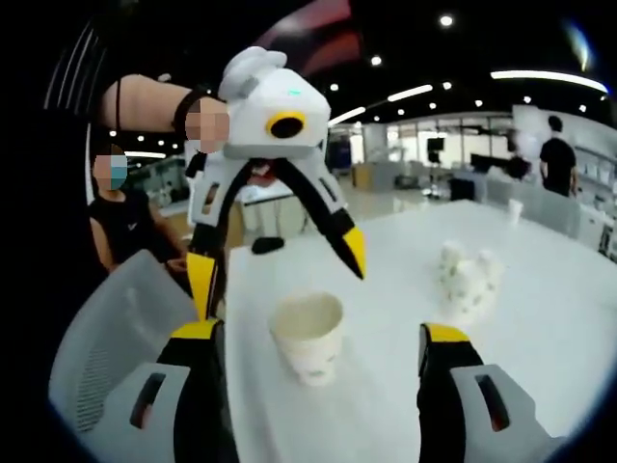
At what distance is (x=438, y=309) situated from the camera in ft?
0.913

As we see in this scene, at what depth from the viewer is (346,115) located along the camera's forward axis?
479.4 cm

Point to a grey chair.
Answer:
[107,339]

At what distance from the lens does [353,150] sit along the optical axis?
500.2cm

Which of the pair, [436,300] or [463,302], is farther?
[436,300]

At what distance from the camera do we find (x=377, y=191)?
4694 mm

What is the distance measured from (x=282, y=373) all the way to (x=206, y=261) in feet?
0.586

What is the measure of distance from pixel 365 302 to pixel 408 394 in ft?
0.593

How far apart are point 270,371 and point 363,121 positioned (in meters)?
5.813

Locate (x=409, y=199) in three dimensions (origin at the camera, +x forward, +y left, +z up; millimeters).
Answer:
(4143, -1975, 773)

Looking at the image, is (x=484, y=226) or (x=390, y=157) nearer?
(x=484, y=226)

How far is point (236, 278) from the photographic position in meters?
0.432

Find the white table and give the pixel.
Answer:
(540, 318)

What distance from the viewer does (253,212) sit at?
83.73 inches

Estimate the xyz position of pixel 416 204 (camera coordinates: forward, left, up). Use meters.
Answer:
(3.766, -1.968, 0.593)

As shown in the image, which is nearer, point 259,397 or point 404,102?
point 259,397

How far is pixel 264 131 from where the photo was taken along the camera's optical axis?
12.1cm

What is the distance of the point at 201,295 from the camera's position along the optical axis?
0.116 meters

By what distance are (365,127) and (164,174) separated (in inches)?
218.74
